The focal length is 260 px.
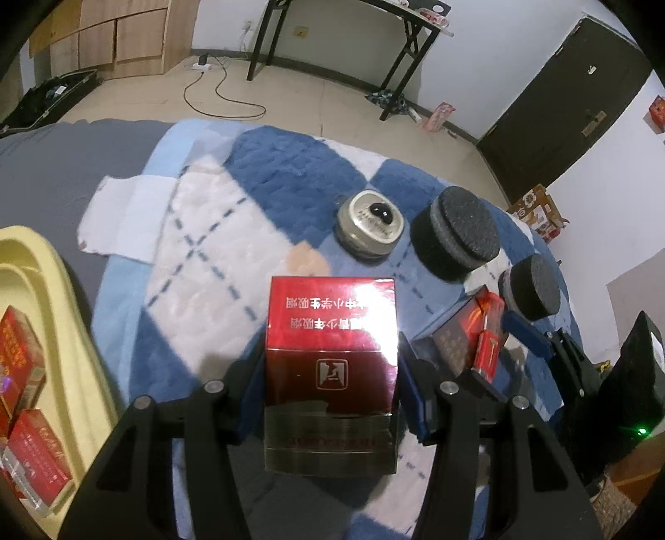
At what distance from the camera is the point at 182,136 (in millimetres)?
167

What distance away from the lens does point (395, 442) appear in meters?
0.084

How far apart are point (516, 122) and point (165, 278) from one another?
2.253 metres

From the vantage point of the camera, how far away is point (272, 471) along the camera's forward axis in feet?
0.264

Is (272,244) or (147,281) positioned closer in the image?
(147,281)

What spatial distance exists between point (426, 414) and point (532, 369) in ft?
0.752

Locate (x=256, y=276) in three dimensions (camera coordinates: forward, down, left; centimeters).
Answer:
(14.8, 0.2, 4.2)

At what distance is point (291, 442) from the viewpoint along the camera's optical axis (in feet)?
0.279

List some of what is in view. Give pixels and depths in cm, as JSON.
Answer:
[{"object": "red cigarette pack", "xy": [331, 357], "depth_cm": 9.6}, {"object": "blue-and-white quilted blanket", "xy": [216, 266], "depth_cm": 14.2}]

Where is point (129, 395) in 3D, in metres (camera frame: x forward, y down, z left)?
(0.096, 0.066, 0.107)

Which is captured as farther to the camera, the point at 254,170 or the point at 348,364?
the point at 254,170

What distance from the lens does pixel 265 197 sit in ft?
0.558

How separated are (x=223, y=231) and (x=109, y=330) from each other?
0.313ft

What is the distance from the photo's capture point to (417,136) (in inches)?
54.74

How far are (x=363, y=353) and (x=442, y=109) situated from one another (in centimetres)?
184.0

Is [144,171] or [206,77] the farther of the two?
[206,77]

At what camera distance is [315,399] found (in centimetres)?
9.1

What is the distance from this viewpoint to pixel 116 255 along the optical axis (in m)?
0.120
